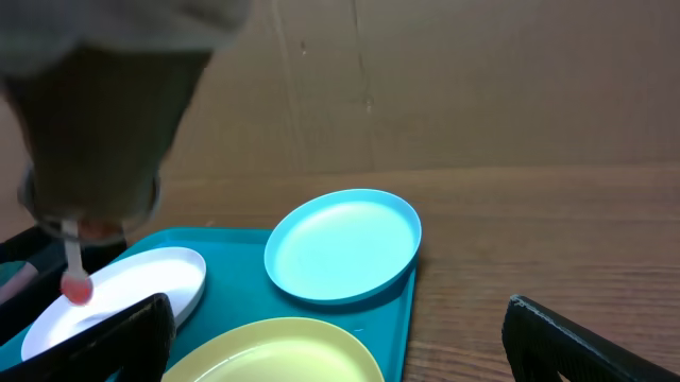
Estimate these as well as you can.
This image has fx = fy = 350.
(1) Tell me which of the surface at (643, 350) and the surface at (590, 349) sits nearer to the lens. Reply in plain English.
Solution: Should be the surface at (590, 349).
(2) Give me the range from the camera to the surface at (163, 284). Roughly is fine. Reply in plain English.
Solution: Close to 17in.
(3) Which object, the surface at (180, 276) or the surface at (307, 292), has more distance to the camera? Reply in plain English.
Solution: The farther one is the surface at (180, 276).
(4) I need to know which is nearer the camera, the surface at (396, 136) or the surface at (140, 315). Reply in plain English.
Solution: I'd say the surface at (140, 315).
